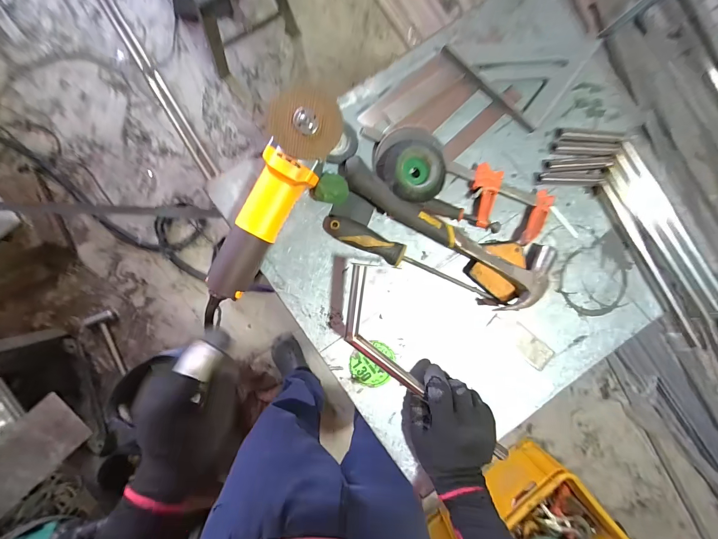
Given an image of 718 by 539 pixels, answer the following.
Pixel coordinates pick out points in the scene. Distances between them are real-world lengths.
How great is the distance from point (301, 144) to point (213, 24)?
1.037 meters

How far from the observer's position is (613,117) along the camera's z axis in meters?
0.527

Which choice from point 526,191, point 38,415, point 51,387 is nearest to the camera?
point 526,191

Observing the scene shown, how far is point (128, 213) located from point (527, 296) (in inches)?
53.72

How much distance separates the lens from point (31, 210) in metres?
1.197

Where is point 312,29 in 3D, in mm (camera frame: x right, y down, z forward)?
(-187, -968, 1371)

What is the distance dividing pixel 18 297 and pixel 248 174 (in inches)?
54.02

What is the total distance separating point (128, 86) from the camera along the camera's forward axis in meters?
1.289

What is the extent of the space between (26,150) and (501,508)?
88.04 inches

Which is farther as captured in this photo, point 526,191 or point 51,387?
point 51,387

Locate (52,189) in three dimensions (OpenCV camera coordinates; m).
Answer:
(-1.120, -0.292, 1.243)

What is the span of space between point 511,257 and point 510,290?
0.048m

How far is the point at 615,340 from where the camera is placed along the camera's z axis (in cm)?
53.4

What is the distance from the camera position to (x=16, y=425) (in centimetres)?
89.9

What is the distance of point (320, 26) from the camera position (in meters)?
1.370

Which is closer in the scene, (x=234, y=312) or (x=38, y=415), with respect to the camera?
(x=38, y=415)

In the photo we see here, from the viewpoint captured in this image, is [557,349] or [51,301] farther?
[51,301]

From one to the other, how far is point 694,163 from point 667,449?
1.316m

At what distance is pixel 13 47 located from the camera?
4.137ft

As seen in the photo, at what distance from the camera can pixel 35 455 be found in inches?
35.15

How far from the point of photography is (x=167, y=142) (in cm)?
130.6

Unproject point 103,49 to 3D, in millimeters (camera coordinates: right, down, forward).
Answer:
(-967, -833, 1287)

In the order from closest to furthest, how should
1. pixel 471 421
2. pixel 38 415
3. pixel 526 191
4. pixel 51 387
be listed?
pixel 471 421, pixel 526 191, pixel 38 415, pixel 51 387
